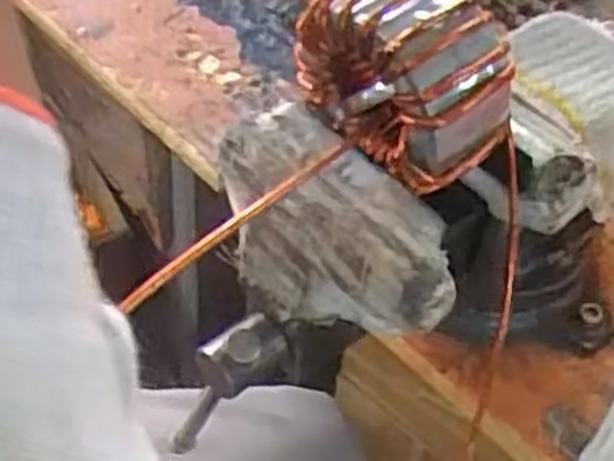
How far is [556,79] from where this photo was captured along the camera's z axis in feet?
1.344

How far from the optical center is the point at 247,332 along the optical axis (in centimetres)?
35.6

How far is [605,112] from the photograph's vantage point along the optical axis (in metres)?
0.398

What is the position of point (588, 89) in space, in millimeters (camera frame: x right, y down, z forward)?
(121, -61, 407)

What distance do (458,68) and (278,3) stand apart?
33.2 cm

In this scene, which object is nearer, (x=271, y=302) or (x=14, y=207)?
(x=14, y=207)

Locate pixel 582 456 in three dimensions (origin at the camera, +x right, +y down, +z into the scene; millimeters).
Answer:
(120, 99, 410)

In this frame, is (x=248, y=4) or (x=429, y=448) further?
(x=429, y=448)

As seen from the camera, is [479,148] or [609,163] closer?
[479,148]

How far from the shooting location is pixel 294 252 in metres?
0.339

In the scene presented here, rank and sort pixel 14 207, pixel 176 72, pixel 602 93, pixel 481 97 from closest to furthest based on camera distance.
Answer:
pixel 14 207, pixel 481 97, pixel 602 93, pixel 176 72

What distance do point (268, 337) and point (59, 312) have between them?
190 mm

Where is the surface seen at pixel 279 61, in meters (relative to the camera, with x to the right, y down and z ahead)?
(-0.016, -0.102, 0.580)

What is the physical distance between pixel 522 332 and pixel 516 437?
0.058m

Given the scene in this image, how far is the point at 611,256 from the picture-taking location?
1.622ft

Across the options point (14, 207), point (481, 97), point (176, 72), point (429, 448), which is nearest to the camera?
point (14, 207)

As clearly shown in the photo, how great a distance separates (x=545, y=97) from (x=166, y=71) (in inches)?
10.16

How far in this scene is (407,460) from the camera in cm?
111.0

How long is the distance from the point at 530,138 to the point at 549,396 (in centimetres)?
13.6

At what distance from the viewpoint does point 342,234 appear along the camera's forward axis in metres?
0.329

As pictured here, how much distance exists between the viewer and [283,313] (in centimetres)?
35.0

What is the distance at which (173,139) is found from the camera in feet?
1.790
